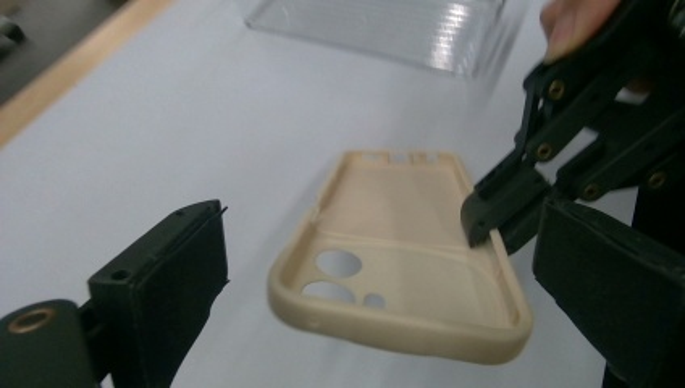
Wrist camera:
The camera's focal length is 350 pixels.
real distance pixel (x=214, y=60) to pixel (x=228, y=222) (mm)	195
pixel (x=605, y=44) depth estimate (mm)	124
measured depth of pixel (x=214, y=60) (mm)	364
distance to pixel (x=564, y=343) minus distance to pixel (x=630, y=298) (mm)	130
